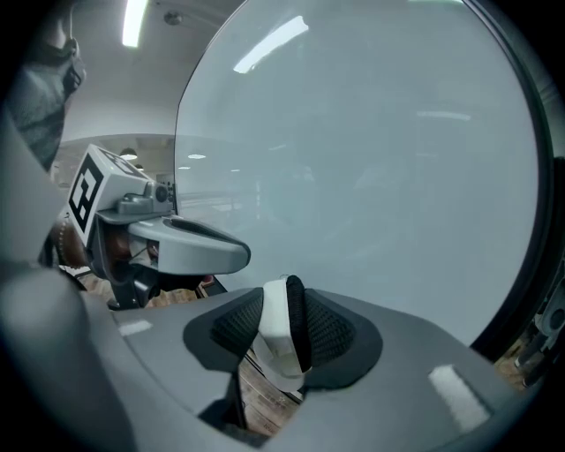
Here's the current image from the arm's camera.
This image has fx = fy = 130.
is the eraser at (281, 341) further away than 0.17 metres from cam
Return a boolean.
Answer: False
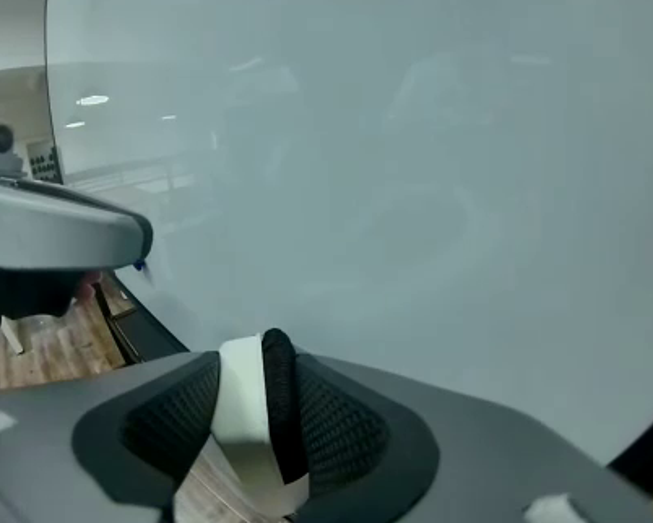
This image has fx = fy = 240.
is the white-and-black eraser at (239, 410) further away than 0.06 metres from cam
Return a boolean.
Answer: True
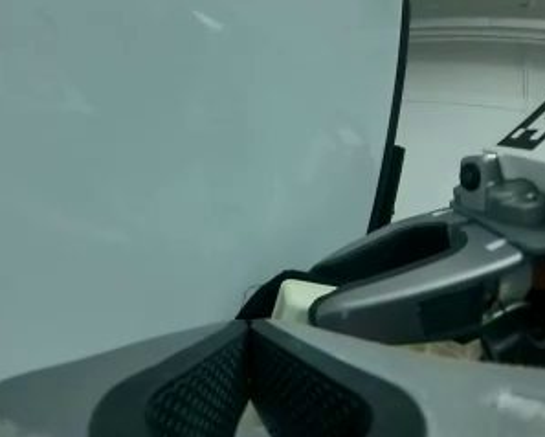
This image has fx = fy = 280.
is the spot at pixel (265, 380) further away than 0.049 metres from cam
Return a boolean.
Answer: True
